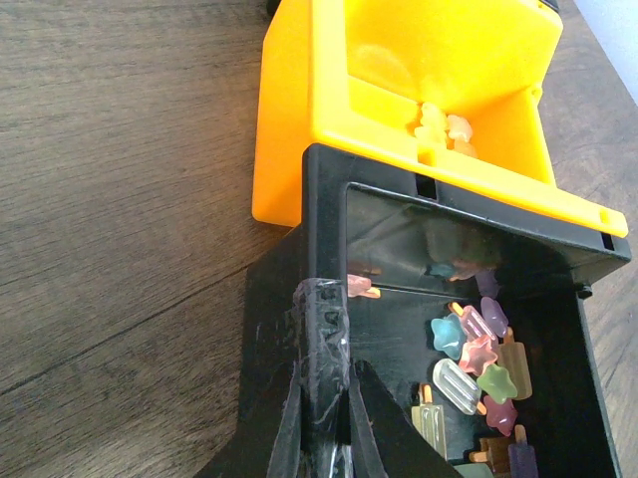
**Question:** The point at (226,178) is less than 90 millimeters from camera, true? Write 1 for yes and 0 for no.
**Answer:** 0

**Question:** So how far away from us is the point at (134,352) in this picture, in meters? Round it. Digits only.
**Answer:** 0.13

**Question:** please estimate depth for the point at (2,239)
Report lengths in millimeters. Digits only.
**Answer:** 121

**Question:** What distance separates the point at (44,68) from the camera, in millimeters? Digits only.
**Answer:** 146

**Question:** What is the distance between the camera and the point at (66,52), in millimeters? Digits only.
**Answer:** 152

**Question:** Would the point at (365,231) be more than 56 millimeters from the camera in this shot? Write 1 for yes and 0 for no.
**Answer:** 1

